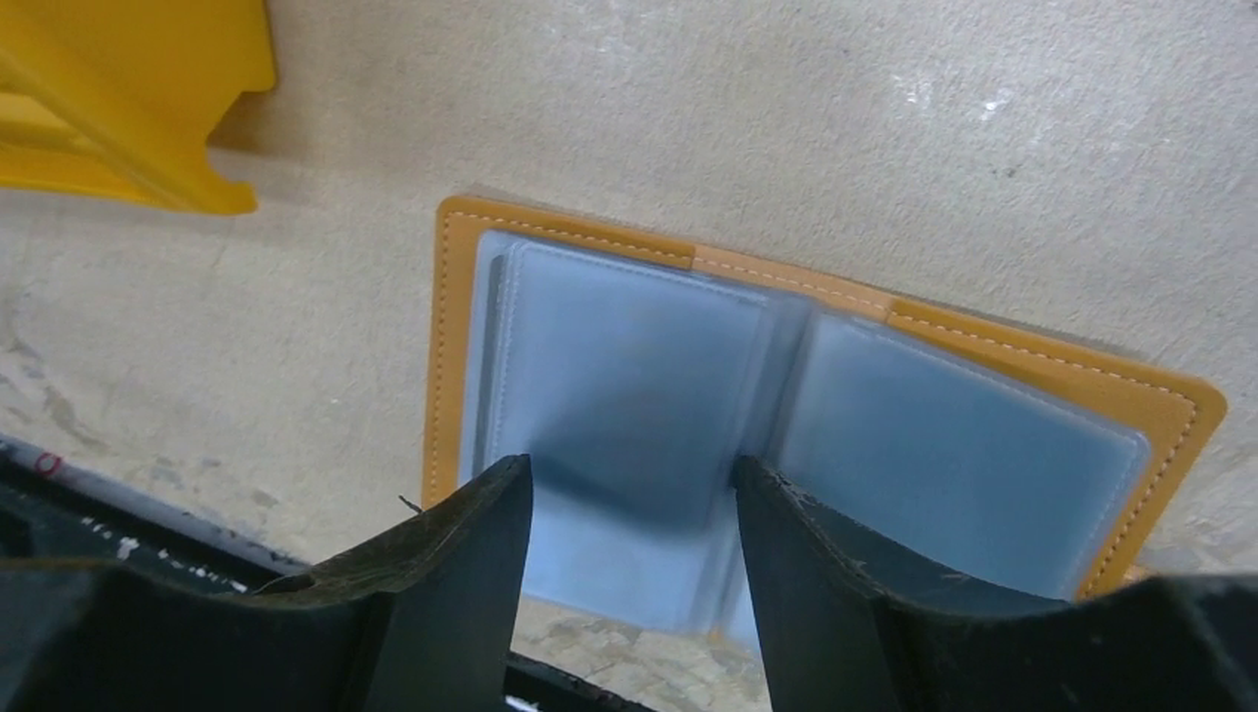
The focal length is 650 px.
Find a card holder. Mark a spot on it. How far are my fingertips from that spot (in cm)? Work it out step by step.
Where the fingertips would meet: at (632, 479), depth ≈ 14.8 cm
Card holder: at (653, 370), depth ≈ 14.3 cm
Forward = object depth - fingertip depth = 14.3 - 14.8 = -0.5 cm
Right of the fingertips ≈ 0.5 cm
Down from the fingertips ≈ -2.5 cm
Total distance = sqrt(forward^2 + right^2 + down^2) = sqrt((-0.5)^2 + 0.5^2 + (-2.5)^2) = 2.6 cm
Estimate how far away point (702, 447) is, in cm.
14.6
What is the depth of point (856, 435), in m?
0.14
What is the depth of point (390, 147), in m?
0.15
